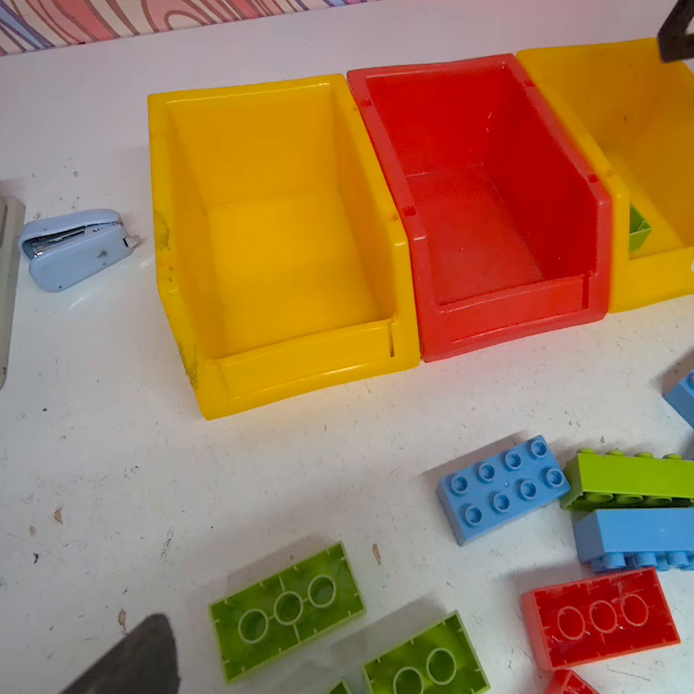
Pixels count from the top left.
1. The green brick at pixel column 307, row 600 stays where it is. Does the small blue stapler need to move up or down in the image to get there?
1. up 2. down
2. down
2. When the small blue stapler is moved to the red lego at pixel column 599, row 618, does it go right or left in the photo?
1. right 2. left
1. right
3. Which way does the small blue stapler have to go in the picture to reach the red lego at pixel column 599, row 618? Up or down?
1. up 2. down
2. down
4. In terms of the image's left and right, which way does the green brick at pixel column 307, row 600 go to reach the small blue stapler?
1. right 2. left
2. left
